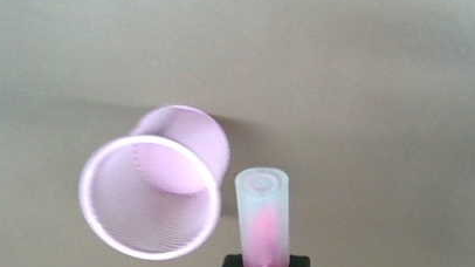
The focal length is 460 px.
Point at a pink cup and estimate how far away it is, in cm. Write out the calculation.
Pixel: (151, 183)
Edges: (97, 234), (226, 141)
Size in the image = √((226 - 97)² + (234 - 141)²) = 159 px
Physical size ≈ 12.2 cm
Distance from the camera = focal length · physical size / size in the image = 460 · 12.2 / 159 = 35.3 cm
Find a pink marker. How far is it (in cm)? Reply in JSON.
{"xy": [260, 185], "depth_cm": 13.5}
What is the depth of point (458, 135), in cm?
39.0
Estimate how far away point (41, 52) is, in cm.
36.2
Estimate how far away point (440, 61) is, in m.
0.37
